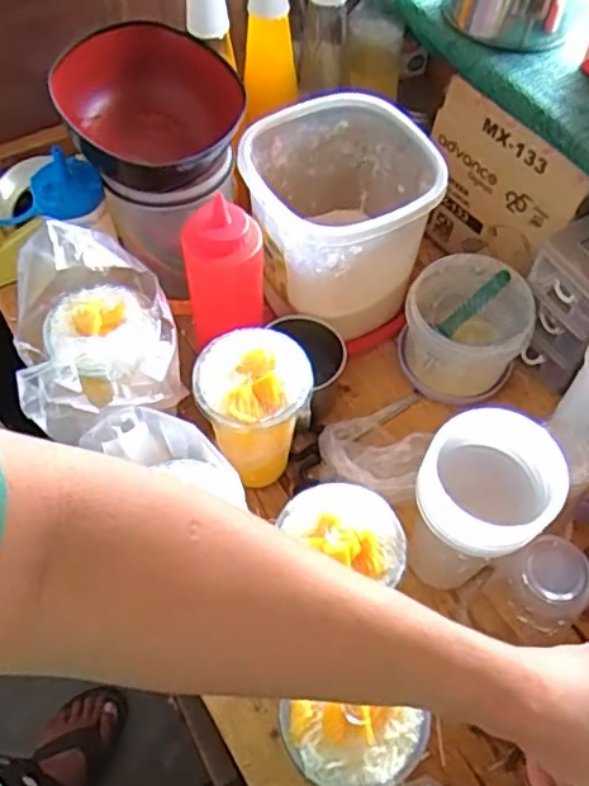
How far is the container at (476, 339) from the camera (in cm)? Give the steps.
Endpoints: (467, 253), (467, 402)
Physical span ≈ 14.7 cm
Apparent span = 402 − 253 = 149 px
Focal length ≈ 720 px
Depth = focal length × physical span / apparent span = 720 × 14.7 / 149 = 71.0 cm
